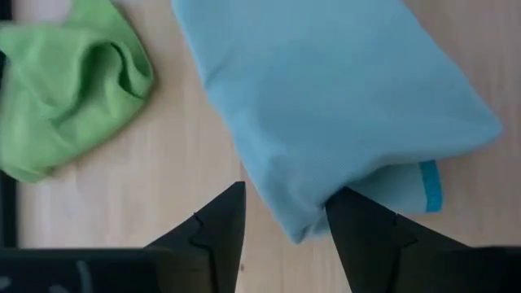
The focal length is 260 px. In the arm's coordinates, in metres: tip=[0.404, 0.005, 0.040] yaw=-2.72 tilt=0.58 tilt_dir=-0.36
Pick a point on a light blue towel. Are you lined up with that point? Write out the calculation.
Light blue towel: at (346, 102)
Going straight down, the gripper lands at: (291, 193)
Offset right in the image ≈ 0.022 m
Offset up in the image ≈ 0.042 m
Image right, in the arm's axes = (cos(yaw), sin(yaw)) = (cos(-2.72), sin(-2.72)) = (-0.912, -0.409)
Image up, in the arm's axes = (-sin(yaw), cos(yaw)) = (0.409, -0.912)
Move = offset right × image right + offset up × image up = 0.022 × (-0.912, -0.409) + 0.042 × (0.409, -0.912) = (-0.003, -0.047) m
New position = tip + move = (0.404, 0.005) + (-0.003, -0.047) = (0.401, -0.042) m
Distance to move = √((-0.003)² + (-0.047)²) = 0.047 m
Lined up (within 0.02 m)? 0.047 ≥ 0.02, so no
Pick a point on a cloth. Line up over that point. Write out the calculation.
Cloth: at (80, 76)
Going straight down, the gripper lands at: (291, 193)
Offset right in the image ≈ -0.173 m
Offset up in the image ≈ 0.080 m
Image right, in the arm's axes = (cos(yaw), sin(yaw)) = (cos(-2.72), sin(-2.72)) = (-0.912, -0.409)
Image up, in the arm's axes = (-sin(yaw), cos(yaw)) = (0.409, -0.912)
Move = offset right × image right + offset up × image up = -0.173 × (-0.912, -0.409) + 0.080 × (0.409, -0.912) = (0.190, -0.002) m
New position = tip + move = (0.404, 0.005) + (0.190, -0.002) = (0.594, 0.003) m
Distance to move = √(0.190² + (-0.002)²) = 0.190 m
Lined up already (within 0.02 m)? 0.190 ≥ 0.02, so no
